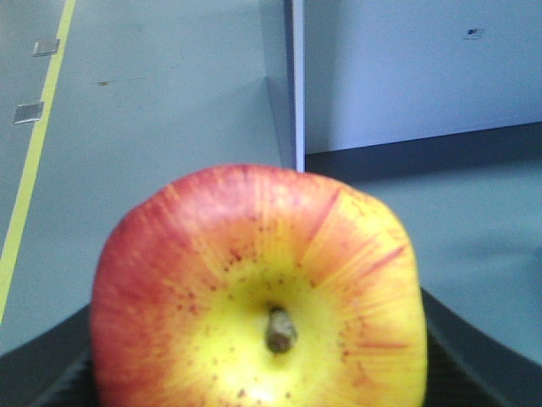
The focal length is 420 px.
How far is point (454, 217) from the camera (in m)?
1.406
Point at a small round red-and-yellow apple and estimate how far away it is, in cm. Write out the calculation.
Pixel: (257, 286)
Opposite edges: (94, 285), (418, 285)
Size in pixels = 418 - 94 = 324 px
Physical size: about 6.9 cm
Distance = focal length * physical size / size in pixels = 420 * 6.9 / 324 = 8.9 cm
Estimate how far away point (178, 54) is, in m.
1.954
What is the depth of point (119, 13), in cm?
216.8
